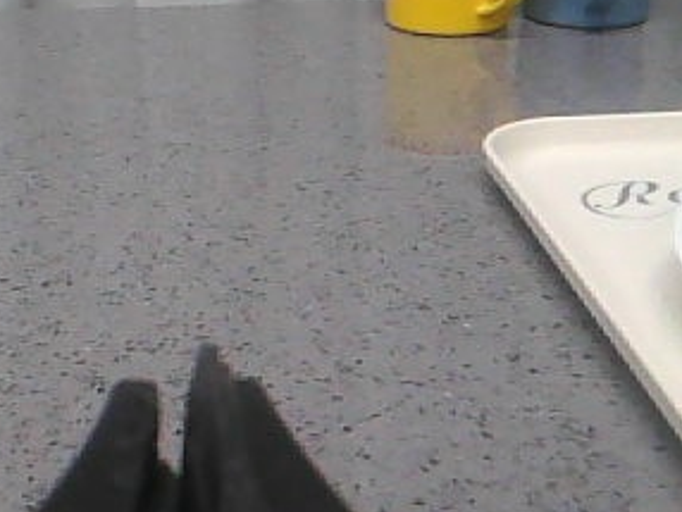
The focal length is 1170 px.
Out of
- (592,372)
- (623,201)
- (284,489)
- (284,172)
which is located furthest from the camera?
(284,172)

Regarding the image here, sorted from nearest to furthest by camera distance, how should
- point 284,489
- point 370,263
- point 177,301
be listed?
point 284,489, point 177,301, point 370,263

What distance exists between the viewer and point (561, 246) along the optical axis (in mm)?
358

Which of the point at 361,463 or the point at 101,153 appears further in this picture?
the point at 101,153

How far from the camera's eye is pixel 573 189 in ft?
1.39

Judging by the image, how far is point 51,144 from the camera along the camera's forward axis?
47.0 cm

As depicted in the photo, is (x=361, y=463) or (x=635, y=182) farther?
(x=635, y=182)

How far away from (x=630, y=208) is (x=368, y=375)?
14.1 cm

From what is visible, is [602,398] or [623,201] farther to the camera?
[623,201]

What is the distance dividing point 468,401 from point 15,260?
15.6 cm

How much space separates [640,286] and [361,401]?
0.336 ft

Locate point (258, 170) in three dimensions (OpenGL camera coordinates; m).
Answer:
(-0.031, 0.033, -0.444)

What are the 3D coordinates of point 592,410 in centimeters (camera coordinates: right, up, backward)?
(6.0, -3.7, -29.8)

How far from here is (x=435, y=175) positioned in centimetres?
44.3

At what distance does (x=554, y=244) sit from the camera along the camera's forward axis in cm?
36.1

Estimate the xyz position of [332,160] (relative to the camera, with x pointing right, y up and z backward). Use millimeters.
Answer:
(-3, 37, -455)

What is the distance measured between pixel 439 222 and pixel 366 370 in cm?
10.3

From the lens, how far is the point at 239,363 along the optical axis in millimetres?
313

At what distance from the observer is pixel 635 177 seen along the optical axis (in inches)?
17.18

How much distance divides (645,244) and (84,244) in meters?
0.18

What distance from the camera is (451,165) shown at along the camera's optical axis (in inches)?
17.76

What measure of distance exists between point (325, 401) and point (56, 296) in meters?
0.10

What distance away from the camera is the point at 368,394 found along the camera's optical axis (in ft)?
0.99
